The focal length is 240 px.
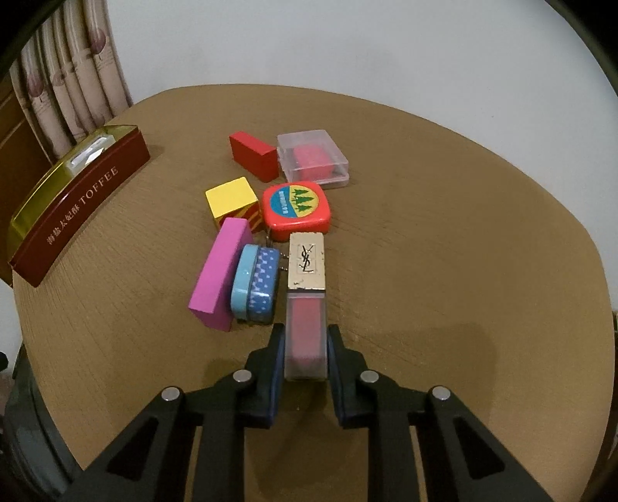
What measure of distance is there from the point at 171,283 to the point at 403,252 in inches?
6.36

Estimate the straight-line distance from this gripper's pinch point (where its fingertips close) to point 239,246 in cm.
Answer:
6.3

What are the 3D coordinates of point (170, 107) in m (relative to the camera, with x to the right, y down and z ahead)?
(-0.281, -0.328, 0.348)

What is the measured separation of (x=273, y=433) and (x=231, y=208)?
13.7 cm

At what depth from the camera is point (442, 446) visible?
42 mm

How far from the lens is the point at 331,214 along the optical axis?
6.81 inches

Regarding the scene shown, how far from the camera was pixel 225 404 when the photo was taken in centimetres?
6.0

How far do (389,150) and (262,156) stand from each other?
5.39 inches

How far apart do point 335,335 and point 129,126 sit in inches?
13.25

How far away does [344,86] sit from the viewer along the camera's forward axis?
13.08 inches

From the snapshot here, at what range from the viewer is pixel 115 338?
121mm

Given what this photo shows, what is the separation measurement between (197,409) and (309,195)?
0.146 metres

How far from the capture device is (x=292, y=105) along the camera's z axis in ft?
0.951

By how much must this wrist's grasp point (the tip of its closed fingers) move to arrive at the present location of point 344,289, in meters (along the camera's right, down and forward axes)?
(0.021, -0.023, 0.013)

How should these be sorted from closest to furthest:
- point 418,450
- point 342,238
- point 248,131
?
point 418,450
point 342,238
point 248,131

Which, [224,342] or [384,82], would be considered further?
[384,82]

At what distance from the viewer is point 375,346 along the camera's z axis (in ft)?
0.408

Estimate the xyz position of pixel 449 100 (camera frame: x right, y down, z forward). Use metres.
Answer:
(0.222, -0.261, 0.255)

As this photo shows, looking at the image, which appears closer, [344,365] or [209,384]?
[344,365]

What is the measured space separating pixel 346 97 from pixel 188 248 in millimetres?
338

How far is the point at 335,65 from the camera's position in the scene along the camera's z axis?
0.990 ft

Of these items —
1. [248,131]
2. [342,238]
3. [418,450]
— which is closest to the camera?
[418,450]

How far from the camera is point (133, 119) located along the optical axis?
34.7 cm

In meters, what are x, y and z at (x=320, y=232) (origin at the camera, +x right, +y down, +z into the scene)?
(0.008, -0.021, 0.146)

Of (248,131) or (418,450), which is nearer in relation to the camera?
(418,450)

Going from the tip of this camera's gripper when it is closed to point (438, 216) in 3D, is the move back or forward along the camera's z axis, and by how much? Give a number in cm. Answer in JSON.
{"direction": "forward", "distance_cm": 4.5}

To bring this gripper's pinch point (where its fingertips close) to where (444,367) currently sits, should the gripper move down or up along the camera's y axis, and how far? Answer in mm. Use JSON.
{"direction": "down", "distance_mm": 23}
